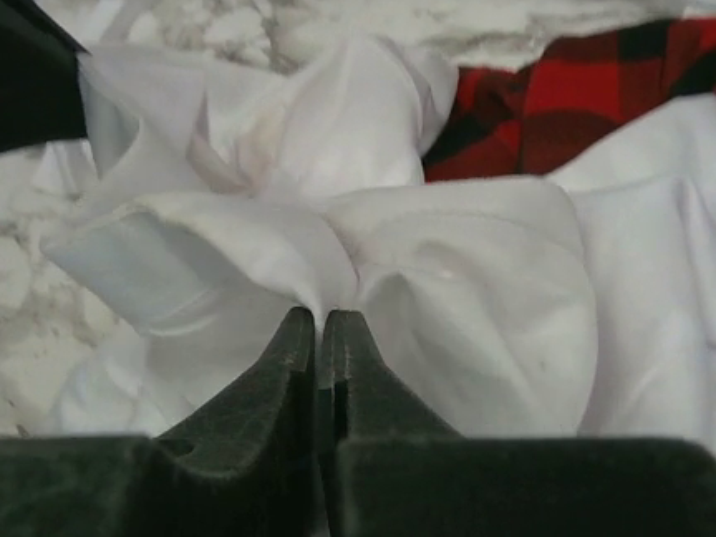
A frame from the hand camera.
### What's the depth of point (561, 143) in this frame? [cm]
About 23.9 cm

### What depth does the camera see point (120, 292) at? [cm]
About 19.7 cm

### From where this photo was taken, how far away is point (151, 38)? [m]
About 0.569 m

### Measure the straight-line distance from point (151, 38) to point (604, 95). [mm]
About 443 mm

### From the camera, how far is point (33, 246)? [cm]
About 50.6 cm

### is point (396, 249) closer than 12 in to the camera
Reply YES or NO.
YES

